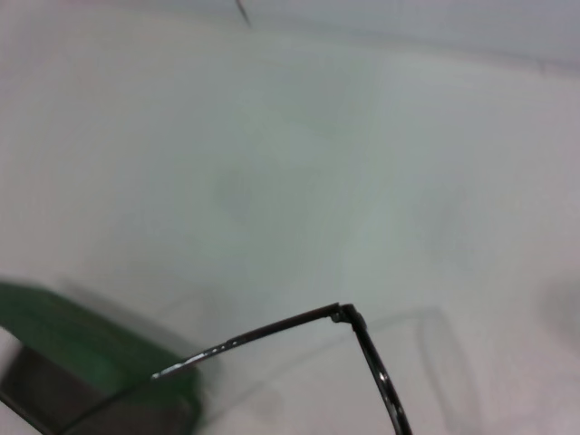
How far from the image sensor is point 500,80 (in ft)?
1.278

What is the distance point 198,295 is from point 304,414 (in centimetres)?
11.8

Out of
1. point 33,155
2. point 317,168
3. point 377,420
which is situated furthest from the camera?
point 33,155

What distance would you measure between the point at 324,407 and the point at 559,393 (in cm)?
12.7

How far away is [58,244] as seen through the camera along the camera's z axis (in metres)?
0.474

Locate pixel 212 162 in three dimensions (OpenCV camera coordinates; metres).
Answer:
(-0.068, -0.047, 0.451)

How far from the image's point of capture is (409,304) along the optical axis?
33.5 centimetres

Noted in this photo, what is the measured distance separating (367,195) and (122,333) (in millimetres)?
202

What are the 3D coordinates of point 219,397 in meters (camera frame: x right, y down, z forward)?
(-0.049, 0.114, 0.352)

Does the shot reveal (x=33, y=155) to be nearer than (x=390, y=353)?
No

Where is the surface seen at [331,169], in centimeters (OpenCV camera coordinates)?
(2.6, -3.7, 40.6)

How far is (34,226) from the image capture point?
1.627ft

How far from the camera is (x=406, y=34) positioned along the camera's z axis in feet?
1.367

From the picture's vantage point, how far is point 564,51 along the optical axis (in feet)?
1.206

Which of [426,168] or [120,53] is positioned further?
[120,53]

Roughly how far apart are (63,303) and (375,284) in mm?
245

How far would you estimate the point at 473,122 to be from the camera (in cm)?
38.2

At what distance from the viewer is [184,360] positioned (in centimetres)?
36.8

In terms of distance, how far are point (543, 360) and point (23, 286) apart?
394 millimetres

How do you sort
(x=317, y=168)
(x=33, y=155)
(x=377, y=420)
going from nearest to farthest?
1. (x=377, y=420)
2. (x=317, y=168)
3. (x=33, y=155)

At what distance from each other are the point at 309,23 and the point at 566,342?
0.314 metres

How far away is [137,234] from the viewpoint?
44.6 centimetres

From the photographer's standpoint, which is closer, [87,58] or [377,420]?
[377,420]
